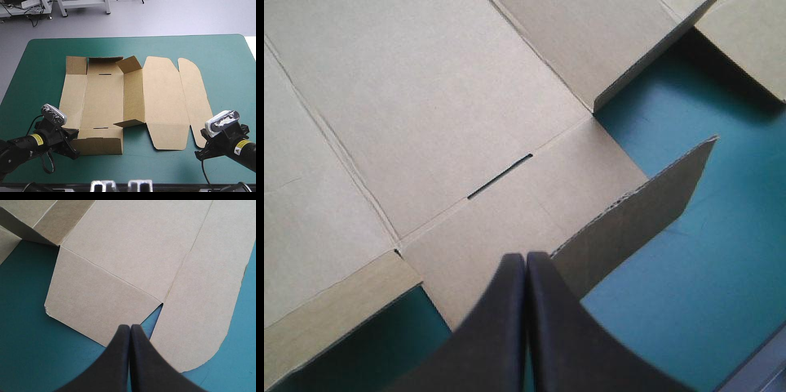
In the tool frame, the box at (x=427, y=106) is offset from the fingertips by 0.075 m to the left, 0.010 m up and 0.220 m forward.
